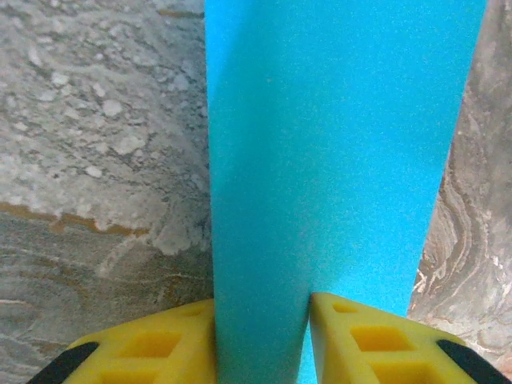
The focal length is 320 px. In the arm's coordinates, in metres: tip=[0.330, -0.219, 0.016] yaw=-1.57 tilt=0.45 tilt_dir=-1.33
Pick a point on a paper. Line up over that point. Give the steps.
Paper: pixel (336, 160)
Going straight down, the gripper lands at: (264, 310)
Gap right in the picture ≈ 0.017 m
Gap up in the picture ≈ 0.045 m
Picture right, in the arm's axes = (cos(yaw), sin(yaw)) = (cos(-1.57), sin(-1.57)) = (0.001, -1.000)
Picture up, in the arm's axes = (-sin(yaw), cos(yaw)) = (1.000, 0.001)
Move = gap right × picture right + gap up × picture up = 0.017 × (0.001, -1.000) + 0.045 × (1.000, 0.001) = (0.045, -0.017) m
New position = tip + move = (0.330, -0.219) + (0.045, -0.017) = (0.375, -0.236) m
Length of the move = √(0.045² + (-0.017)²) = 0.048 m
Lined up to begin with (within 0.02 m)? 0.048 ≥ 0.02, so no
